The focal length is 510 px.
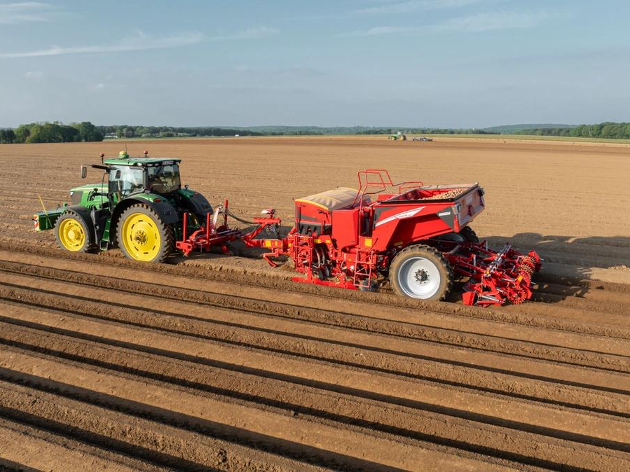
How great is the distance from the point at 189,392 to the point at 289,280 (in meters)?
3.76

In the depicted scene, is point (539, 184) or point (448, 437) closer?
point (448, 437)

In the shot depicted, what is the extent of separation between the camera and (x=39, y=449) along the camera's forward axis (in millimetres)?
4307

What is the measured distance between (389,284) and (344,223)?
1343mm

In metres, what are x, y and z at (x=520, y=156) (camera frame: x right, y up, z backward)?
(15.71, 6.08, -38.49)

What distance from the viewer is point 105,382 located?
533 cm

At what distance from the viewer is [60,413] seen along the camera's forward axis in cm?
481

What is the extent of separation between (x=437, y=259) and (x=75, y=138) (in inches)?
3013

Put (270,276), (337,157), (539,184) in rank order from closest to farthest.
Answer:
(270,276)
(539,184)
(337,157)

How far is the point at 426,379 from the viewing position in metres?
5.30

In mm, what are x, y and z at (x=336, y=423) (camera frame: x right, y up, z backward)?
(189, -1656, -4527)

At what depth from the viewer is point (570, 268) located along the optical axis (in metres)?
9.15

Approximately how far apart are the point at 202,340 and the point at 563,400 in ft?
13.1

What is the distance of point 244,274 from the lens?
30.1 ft

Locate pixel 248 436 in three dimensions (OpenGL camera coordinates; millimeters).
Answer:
(-569, -1728, -4447)

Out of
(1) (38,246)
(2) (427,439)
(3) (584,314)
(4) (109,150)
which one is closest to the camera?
(2) (427,439)

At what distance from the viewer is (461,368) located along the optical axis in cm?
544

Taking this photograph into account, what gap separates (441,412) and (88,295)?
18.4ft

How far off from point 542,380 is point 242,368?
317cm

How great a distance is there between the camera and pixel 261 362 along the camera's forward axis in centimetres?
569

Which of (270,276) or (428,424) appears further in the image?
(270,276)

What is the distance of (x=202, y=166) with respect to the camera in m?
30.2

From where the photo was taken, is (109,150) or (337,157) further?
(109,150)
